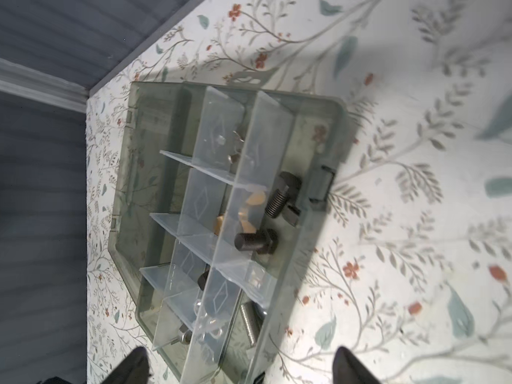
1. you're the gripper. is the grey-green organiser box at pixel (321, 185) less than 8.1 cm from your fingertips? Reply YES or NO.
NO
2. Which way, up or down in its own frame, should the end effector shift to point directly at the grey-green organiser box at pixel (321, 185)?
up
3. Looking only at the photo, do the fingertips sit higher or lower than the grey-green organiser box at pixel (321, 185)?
lower
